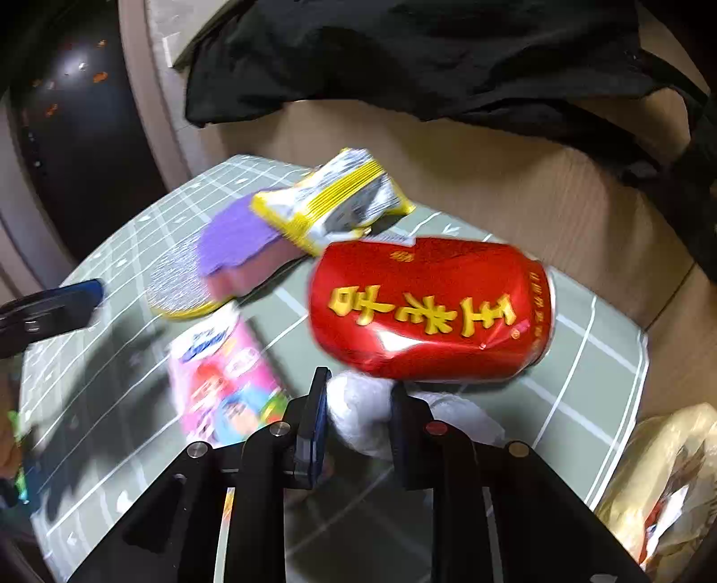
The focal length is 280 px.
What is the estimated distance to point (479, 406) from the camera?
0.119 meters

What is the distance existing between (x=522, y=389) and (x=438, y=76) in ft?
0.598

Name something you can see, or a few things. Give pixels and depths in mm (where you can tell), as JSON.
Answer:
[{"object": "red can", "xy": [429, 309], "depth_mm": 101}, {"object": "crinkled pale bag", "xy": [663, 484]}, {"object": "yellow snack wrapper", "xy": [331, 202], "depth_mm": 162}, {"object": "brown panel", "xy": [515, 179], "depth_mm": 155}, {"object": "crumpled white wad", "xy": [358, 414], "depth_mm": 97}]

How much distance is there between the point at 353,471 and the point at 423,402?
0.048 meters

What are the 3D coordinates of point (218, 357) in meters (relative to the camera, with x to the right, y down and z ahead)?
(-0.069, 0.027, 0.123)

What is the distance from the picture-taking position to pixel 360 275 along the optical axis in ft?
0.367

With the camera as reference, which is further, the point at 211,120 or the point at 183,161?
the point at 183,161

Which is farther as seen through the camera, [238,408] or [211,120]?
[211,120]

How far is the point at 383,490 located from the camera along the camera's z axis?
0.100 metres

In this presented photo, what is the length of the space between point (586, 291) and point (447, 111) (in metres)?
0.156

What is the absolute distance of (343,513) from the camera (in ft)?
0.310

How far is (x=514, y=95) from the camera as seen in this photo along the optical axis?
10.1 centimetres

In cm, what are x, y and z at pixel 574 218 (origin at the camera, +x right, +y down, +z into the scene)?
(14.5, -5.7, 13.5)

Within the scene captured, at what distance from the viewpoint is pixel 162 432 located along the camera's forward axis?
0.120 m

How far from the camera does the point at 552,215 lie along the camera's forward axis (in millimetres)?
148

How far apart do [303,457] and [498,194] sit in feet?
0.660

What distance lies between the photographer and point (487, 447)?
0.071m

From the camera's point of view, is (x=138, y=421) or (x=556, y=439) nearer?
(x=556, y=439)
